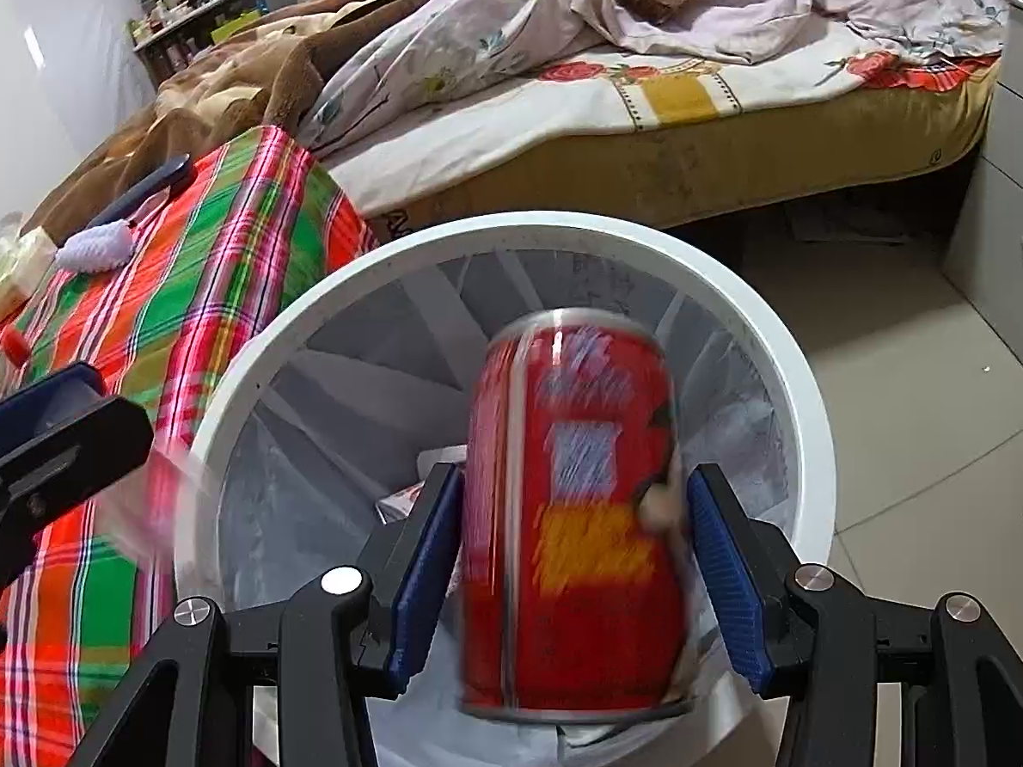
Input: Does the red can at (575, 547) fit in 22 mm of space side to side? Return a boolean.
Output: false
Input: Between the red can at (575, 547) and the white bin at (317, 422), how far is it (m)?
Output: around 0.191 m
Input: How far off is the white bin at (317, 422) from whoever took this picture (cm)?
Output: around 23.3 cm
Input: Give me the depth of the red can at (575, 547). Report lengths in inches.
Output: around 3.4 in
